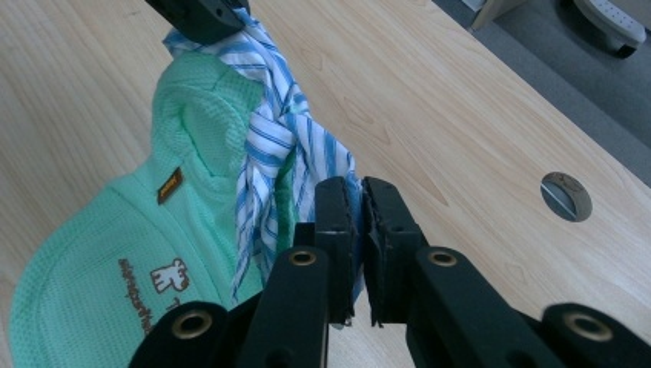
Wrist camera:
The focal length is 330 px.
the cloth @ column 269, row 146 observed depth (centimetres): 10.4
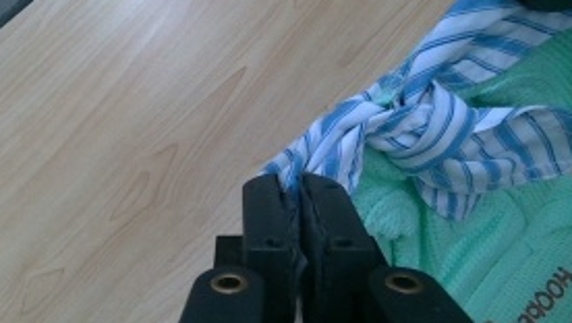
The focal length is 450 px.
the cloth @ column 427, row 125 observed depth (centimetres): 10.5
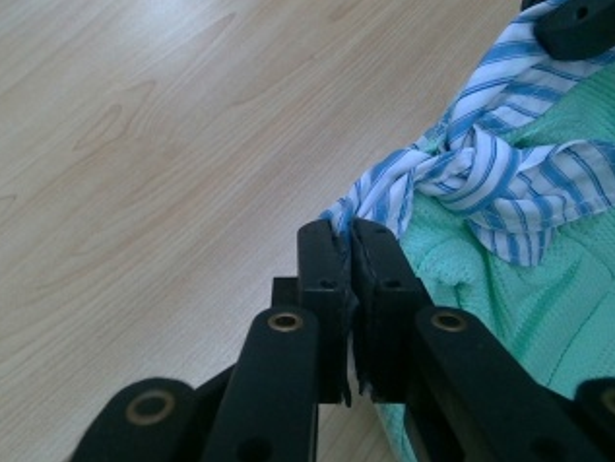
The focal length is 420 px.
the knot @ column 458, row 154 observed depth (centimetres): 10.1
